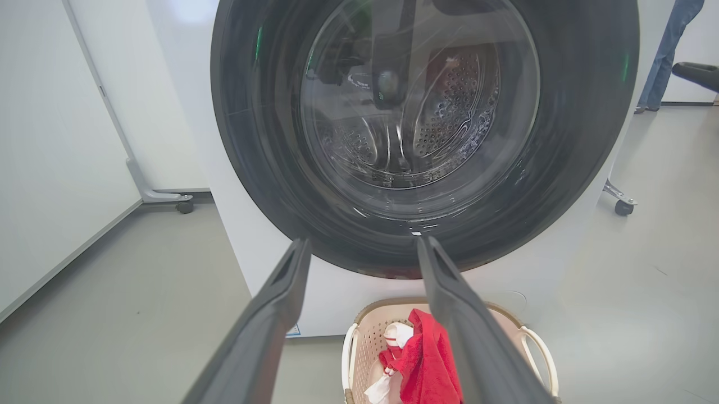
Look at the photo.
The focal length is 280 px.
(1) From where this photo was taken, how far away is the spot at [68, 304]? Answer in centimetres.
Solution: 64.1 centimetres
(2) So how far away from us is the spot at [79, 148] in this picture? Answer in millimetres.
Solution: 753 millimetres
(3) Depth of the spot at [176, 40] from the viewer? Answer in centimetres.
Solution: 28.9 centimetres
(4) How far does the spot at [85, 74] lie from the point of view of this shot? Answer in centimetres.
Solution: 75.9 centimetres
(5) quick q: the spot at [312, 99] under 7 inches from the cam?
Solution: No
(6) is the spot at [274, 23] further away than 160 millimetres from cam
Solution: Yes
